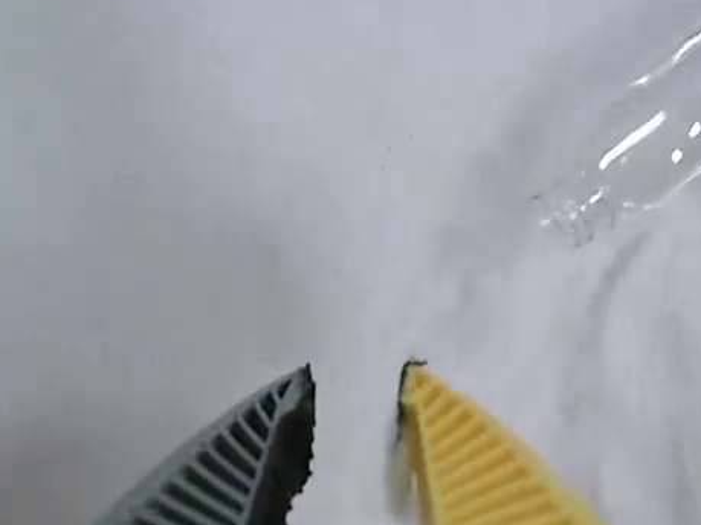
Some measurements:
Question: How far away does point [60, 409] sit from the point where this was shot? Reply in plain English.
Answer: 18.6 centimetres or so.

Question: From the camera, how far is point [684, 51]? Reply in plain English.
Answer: 21.9 centimetres.

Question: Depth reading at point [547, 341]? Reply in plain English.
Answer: It's 19.1 centimetres away.

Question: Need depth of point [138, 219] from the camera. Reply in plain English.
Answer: 20.3 centimetres.

